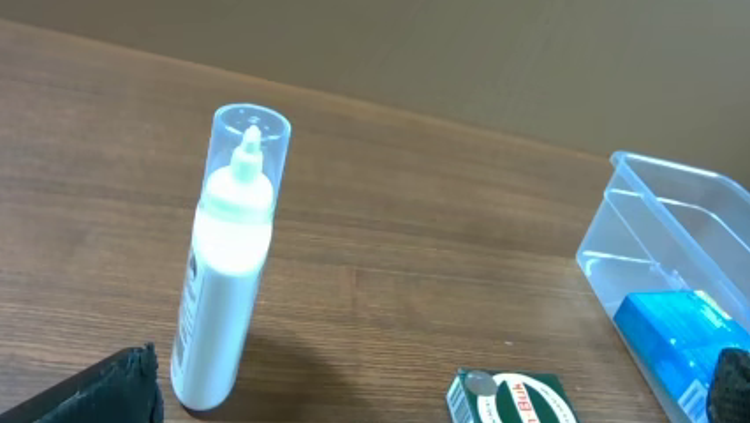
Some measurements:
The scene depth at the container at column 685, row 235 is 14.7 inches.
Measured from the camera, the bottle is 8.6 inches away.
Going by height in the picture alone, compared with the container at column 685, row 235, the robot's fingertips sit lower.
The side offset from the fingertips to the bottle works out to 3.1 inches left.
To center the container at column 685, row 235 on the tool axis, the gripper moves 6.4 inches right and 5.0 inches down.
